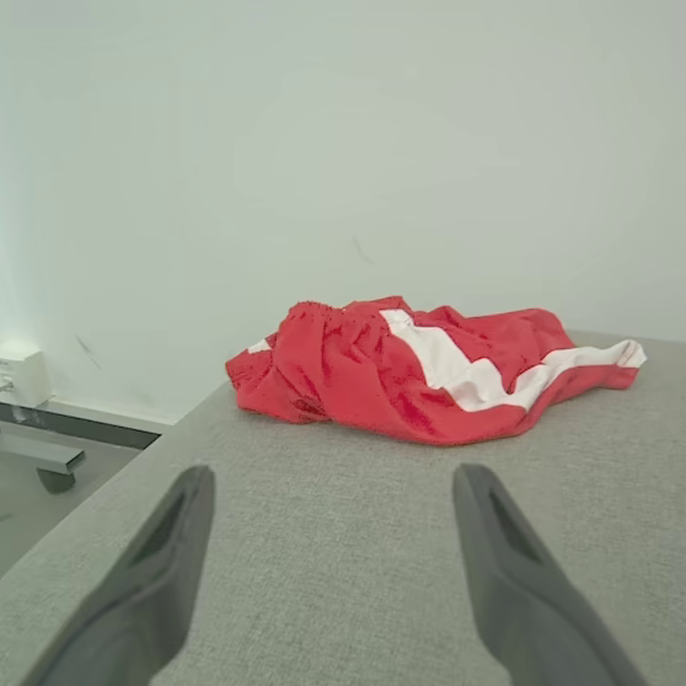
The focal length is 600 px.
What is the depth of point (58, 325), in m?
0.94
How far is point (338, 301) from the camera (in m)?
0.75
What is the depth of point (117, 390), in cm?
95.7
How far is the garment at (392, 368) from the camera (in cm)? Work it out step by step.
Physical size ≈ 26.2 cm
Opposite edges: (236, 355), (624, 389)
Apparent size = √((624 − 236)² + (389 − 355)²) = 389 px
Distance from the camera = focal length × physical size / apparent size = 600 × 26.2 / 389 = 40.4 cm
